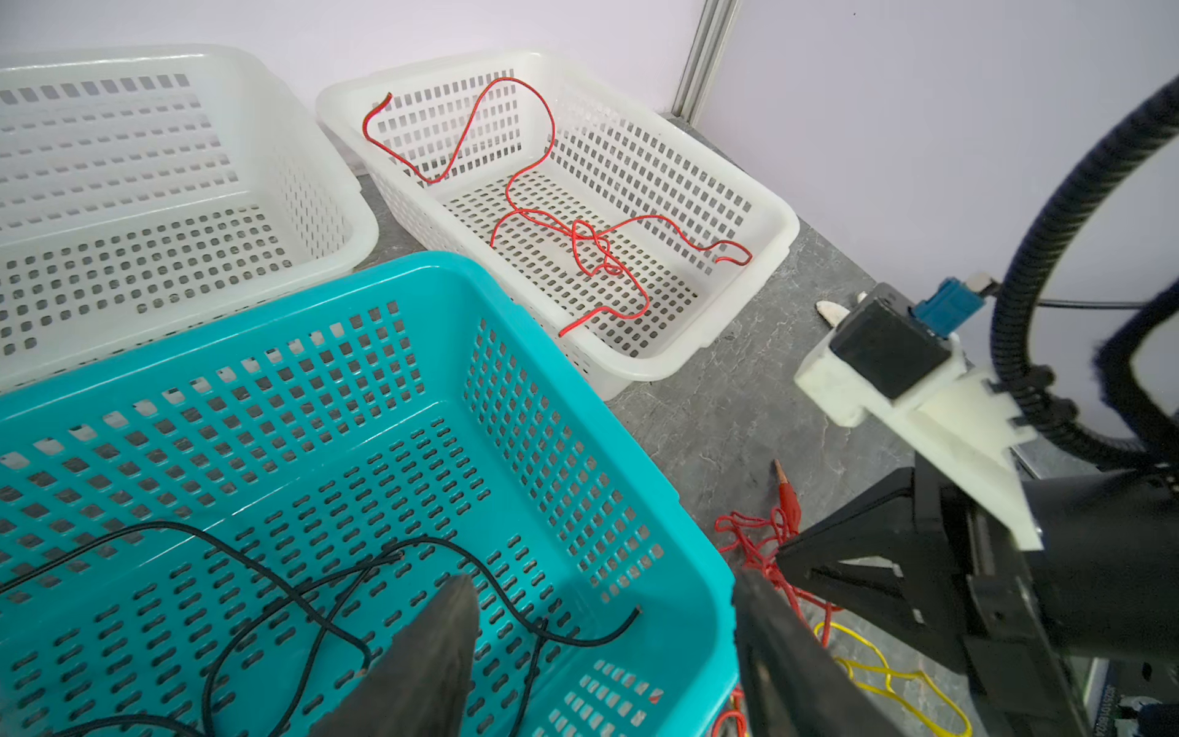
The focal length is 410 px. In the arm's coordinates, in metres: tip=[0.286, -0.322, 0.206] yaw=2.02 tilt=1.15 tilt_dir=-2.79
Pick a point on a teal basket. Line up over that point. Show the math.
Teal basket: at (378, 410)
Spot straight below the gripper: (527, 671)
Gap right in the picture ≈ -0.116 m
Gap up in the picture ≈ 0.136 m
Picture right, in the arm's axes = (cos(yaw), sin(yaw)) = (cos(2.02), sin(2.02)) = (-0.434, 0.901)
Picture up, in the arm's axes = (-sin(yaw), cos(yaw)) = (-0.901, -0.434)
Move = gap right * picture right + gap up * picture up = -0.116 * (-0.434, 0.901) + 0.136 * (-0.901, -0.434) = (-0.072, -0.164) m
Target = tip + move = (0.286, -0.322) + (-0.072, -0.164) = (0.214, -0.486) m
Distance to move = sqrt((-0.072)^2 + (-0.164)^2) = 0.179 m
Lined up before the move (within 0.02 m)? 0.179 >= 0.02, so no
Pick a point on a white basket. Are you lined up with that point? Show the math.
White basket: at (624, 167)
Spot straight below the gripper: (527, 671)
Gap right in the picture ≈ 0.060 m
Gap up in the picture ≈ 0.416 m
Picture right, in the arm's axes = (cos(yaw), sin(yaw)) = (cos(2.02), sin(2.02)) = (-0.434, 0.901)
Picture up, in the arm's axes = (-sin(yaw), cos(yaw)) = (-0.901, -0.434)
Move = gap right * picture right + gap up * picture up = 0.060 * (-0.434, 0.901) + 0.416 * (-0.901, -0.434) = (-0.401, -0.126) m
Target = tip + move = (0.286, -0.322) + (-0.401, -0.126) = (-0.115, -0.448) m
Distance to move = sqrt((-0.401)^2 + (-0.126)^2) = 0.420 m
Lined up (within 0.02 m)? 0.420 >= 0.02, so no
